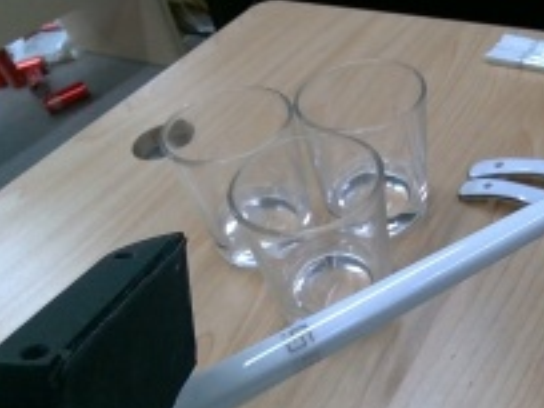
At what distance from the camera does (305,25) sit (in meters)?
0.594

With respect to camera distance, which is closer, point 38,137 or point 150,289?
point 150,289

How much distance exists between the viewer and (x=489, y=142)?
0.388 meters

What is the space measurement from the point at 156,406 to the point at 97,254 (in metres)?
0.331

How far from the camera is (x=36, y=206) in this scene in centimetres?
46.2

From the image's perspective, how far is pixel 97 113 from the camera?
2002mm

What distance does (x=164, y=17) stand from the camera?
200.8cm

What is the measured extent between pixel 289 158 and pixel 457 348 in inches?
5.09

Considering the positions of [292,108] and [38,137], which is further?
[38,137]

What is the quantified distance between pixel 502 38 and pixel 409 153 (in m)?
0.240

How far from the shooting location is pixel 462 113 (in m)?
0.422

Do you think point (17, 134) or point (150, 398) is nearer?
point (150, 398)

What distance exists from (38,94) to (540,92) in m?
2.070

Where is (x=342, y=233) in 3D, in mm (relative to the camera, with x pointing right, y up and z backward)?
(32, -13, -250)

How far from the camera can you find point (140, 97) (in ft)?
1.827

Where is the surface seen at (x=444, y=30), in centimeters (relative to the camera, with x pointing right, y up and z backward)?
(16.1, 16.2, -52.5)

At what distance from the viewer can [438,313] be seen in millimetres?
295
